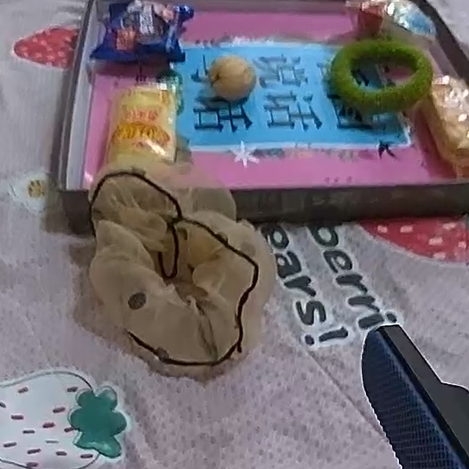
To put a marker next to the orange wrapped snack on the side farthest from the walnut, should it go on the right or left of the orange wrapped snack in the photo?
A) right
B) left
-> A) right
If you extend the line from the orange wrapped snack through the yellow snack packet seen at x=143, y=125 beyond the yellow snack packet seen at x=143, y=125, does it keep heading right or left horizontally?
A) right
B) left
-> B) left
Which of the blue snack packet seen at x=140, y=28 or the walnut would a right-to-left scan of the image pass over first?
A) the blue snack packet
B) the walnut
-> B) the walnut
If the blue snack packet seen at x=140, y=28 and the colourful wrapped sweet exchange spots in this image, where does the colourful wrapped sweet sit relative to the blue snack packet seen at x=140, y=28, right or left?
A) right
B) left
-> B) left
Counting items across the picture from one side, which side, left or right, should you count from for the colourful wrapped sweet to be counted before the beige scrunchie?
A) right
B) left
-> A) right
